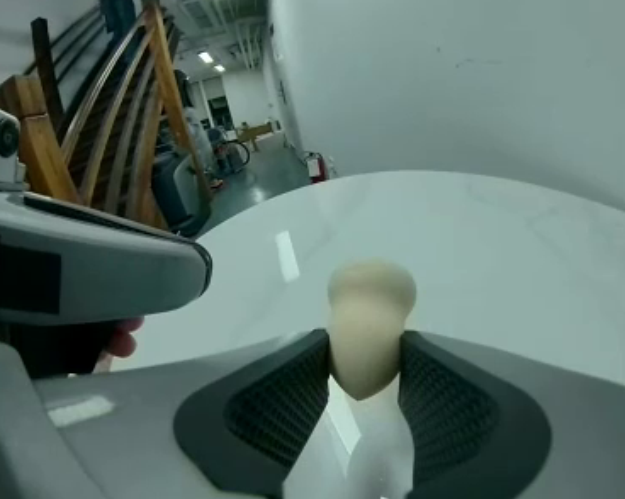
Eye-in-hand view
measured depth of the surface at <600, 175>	18.9 cm
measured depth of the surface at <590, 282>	13.8 cm
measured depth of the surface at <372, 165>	98.0 cm
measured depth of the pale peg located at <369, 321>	10.3 cm
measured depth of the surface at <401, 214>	30.9 cm
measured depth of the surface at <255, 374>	7.6 cm
